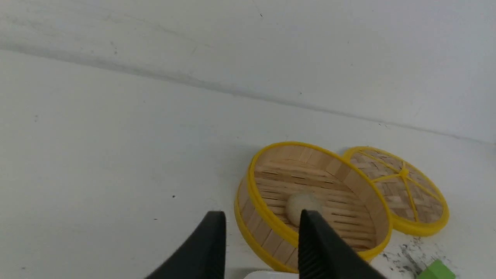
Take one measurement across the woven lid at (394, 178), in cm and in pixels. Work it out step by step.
Real size: about 20.9 cm
Endpoints: (373, 148), (433, 233)
Size in pixels = sqrt((433 - 373)^2 + (233 - 148)^2) = 104 px
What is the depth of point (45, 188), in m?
0.438
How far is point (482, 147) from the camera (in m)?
1.023
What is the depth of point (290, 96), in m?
0.836
